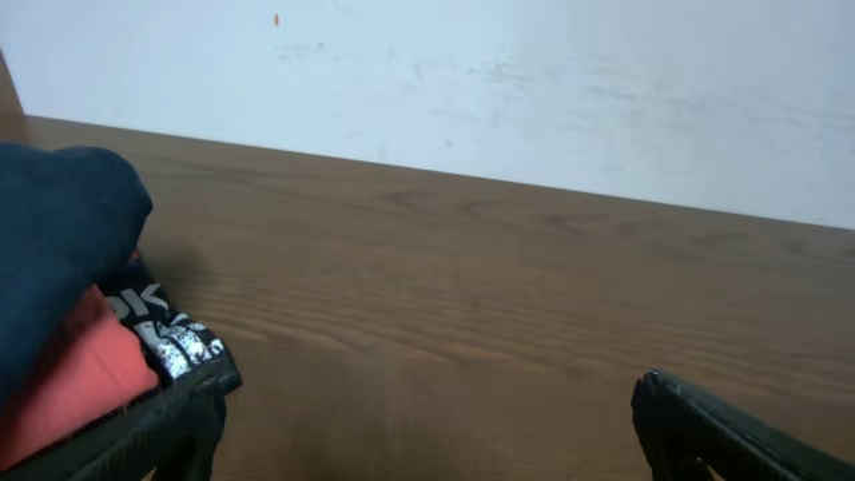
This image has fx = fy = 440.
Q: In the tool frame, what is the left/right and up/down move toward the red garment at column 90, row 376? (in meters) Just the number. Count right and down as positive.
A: (-0.172, 0.085)
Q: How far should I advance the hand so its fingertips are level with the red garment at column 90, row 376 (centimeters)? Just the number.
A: 9.4
